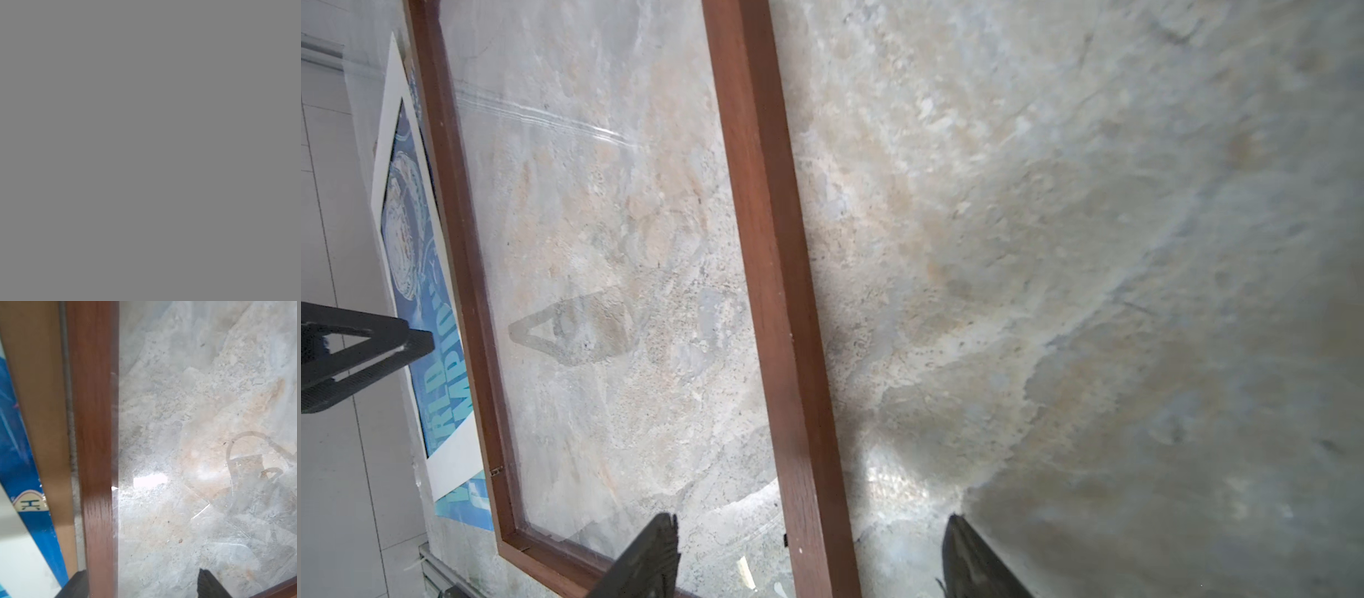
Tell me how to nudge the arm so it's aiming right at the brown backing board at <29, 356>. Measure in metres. 0.044 meters left; 0.089 meters up.
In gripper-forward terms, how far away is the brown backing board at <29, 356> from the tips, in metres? Roughly 0.028 meters.
